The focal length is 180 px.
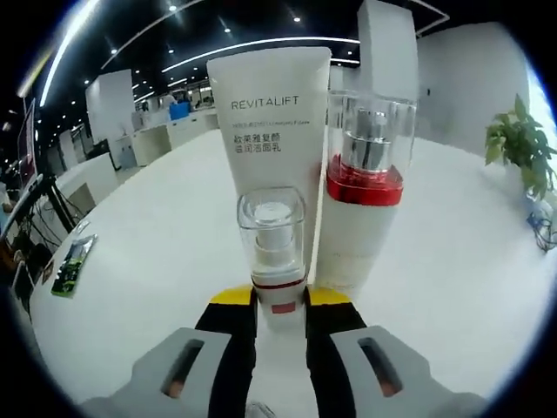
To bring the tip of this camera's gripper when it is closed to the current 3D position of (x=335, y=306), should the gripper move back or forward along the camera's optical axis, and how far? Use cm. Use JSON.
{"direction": "back", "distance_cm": 4.8}

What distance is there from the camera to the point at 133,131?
8.308 ft

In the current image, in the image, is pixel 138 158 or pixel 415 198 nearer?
pixel 415 198

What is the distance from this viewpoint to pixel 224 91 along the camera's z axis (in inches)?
2.80

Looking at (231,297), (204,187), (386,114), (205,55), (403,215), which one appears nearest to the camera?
(386,114)

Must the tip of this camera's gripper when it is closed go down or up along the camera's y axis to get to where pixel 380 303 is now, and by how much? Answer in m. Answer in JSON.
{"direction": "down", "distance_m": 0.037}

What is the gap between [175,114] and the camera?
2.320 meters

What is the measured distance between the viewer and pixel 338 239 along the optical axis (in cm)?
9.0

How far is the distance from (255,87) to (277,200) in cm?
5.4

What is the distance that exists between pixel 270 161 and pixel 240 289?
7.1cm

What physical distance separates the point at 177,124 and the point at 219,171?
2.550 m

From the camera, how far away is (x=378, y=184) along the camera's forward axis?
0.071 metres

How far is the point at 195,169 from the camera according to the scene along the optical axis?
43.4cm

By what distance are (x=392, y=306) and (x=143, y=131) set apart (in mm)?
3875

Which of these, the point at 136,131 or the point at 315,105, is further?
the point at 136,131

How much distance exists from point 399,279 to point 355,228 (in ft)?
0.440

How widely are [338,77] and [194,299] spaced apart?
19.366 feet

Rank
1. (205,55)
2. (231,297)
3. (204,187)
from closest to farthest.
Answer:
1. (231,297)
2. (204,187)
3. (205,55)

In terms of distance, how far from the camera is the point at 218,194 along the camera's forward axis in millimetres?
318

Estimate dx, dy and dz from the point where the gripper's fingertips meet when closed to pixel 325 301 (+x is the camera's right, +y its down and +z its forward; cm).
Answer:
(1.2, -0.5, -4.2)

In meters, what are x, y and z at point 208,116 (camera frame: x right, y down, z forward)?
(-0.997, -1.248, 2.220)

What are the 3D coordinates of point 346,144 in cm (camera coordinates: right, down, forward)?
(2.9, -2.7, 7.4)

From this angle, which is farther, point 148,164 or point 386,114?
point 148,164

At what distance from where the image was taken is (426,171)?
14.32 inches

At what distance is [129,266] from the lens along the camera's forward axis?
0.182m

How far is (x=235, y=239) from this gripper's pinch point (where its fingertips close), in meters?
0.117

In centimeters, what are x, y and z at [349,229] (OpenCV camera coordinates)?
(3.3, 1.1, 8.3)
